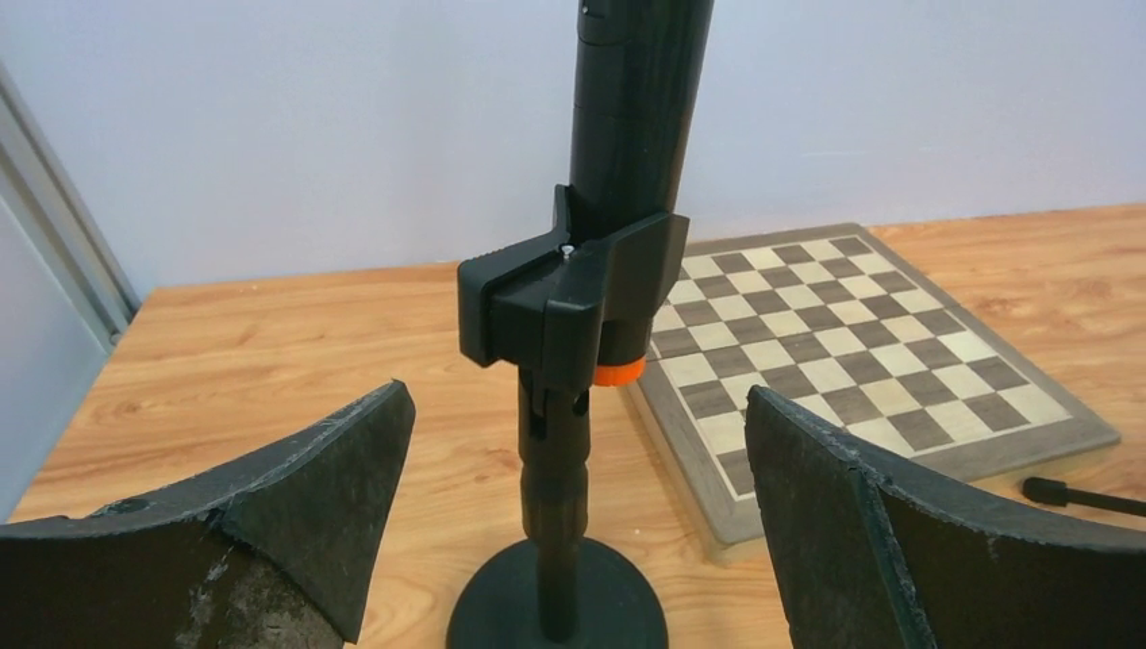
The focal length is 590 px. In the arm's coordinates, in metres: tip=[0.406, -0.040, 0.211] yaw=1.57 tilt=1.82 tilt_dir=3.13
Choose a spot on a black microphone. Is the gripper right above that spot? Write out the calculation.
Black microphone: pixel (633, 122)
Where the gripper would land: (578, 398)
Error right in the image: about 0.016 m
Error up in the image: about 0.055 m
Image right, in the arm's axes = (cos(yaw), sin(yaw)) = (cos(1.57), sin(1.57)) = (0.001, 1.000)
Image up, in the arm's axes = (-sin(yaw), cos(yaw)) = (-1.000, 0.001)
Move = error right * image right + error up * image up = 0.016 * (0.001, 1.000) + 0.055 * (-1.000, 0.001) = (-0.055, 0.016) m
Goal = tip + move = (0.406, -0.040) + (-0.055, 0.016) = (0.351, -0.024) m
Distance to move = sqrt((-0.055)^2 + 0.016^2) = 0.057 m
Lined up (within 0.02 m)? 0.057 >= 0.02, so no
